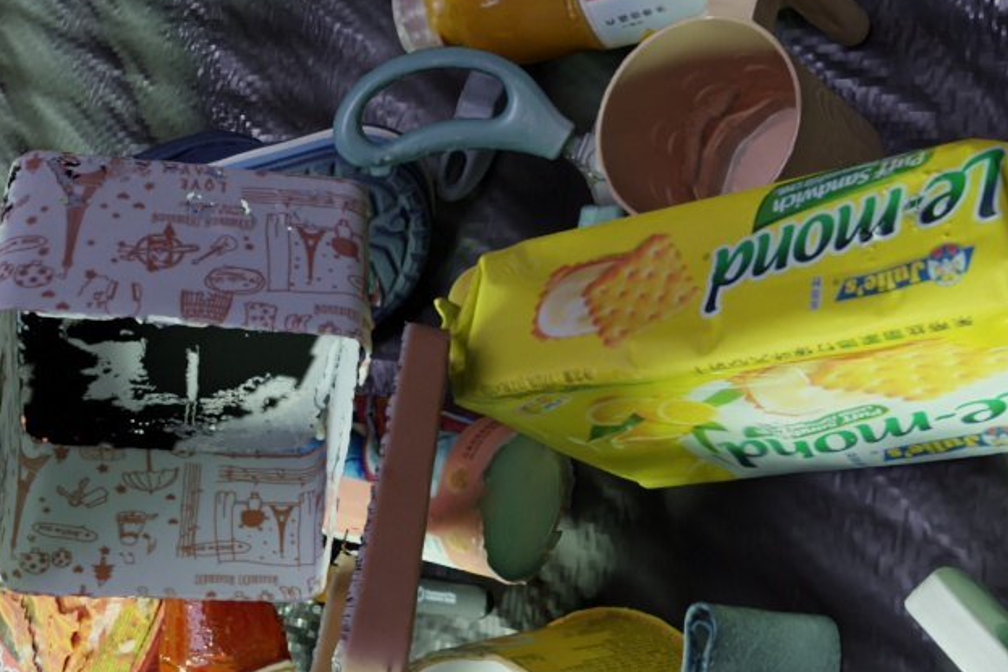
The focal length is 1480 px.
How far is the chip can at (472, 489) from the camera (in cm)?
68.4
